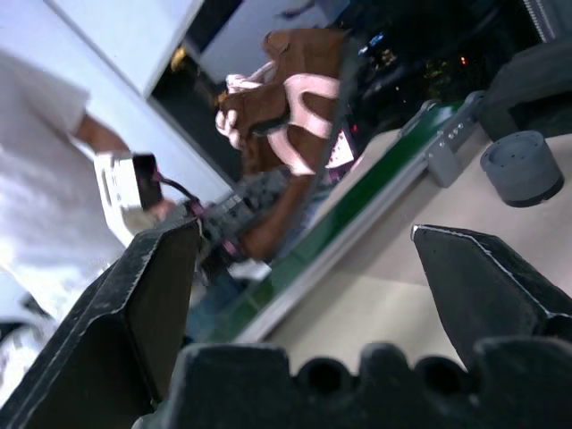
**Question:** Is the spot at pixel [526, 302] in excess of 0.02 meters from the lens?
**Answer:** yes

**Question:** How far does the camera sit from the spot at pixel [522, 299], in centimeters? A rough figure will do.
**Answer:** 6

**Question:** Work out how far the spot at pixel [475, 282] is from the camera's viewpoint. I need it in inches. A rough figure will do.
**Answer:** 3

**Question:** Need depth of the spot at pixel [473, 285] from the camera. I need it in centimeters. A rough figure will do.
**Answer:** 8

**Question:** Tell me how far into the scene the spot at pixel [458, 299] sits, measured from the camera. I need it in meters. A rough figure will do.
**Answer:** 0.08

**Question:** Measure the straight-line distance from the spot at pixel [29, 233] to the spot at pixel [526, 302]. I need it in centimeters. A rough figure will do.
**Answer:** 94

